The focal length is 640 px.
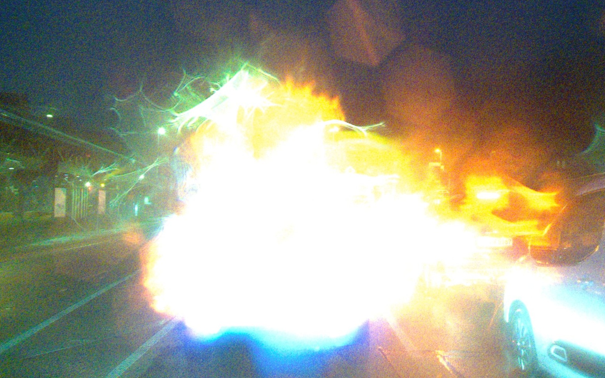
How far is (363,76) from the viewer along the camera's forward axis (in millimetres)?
49384

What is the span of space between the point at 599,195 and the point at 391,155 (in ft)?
150

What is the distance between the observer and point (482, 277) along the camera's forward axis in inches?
379

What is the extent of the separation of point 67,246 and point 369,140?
32660 mm

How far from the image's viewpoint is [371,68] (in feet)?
161

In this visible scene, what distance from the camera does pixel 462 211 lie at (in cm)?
973

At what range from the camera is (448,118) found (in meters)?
47.9

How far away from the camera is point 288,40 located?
5527 millimetres

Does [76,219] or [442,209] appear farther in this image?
[76,219]

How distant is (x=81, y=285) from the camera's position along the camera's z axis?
457 inches

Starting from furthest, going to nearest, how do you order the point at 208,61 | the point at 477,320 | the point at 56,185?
the point at 56,185, the point at 208,61, the point at 477,320

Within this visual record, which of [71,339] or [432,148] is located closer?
[71,339]

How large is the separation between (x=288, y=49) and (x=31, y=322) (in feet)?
16.2

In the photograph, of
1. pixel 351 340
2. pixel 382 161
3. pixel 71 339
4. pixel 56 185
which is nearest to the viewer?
pixel 351 340

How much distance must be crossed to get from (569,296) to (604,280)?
53 cm

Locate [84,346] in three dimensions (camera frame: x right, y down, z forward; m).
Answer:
(-2.31, 1.59, 6.78)

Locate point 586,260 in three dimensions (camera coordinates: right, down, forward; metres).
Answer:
(1.98, 0.48, 4.39)

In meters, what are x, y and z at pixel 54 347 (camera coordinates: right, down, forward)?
(-2.61, 1.59, 6.70)

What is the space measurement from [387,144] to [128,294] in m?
40.9

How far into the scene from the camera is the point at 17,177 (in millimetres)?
27622

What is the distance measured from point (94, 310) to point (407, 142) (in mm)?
42396

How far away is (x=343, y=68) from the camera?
49047mm

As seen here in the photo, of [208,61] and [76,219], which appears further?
[76,219]
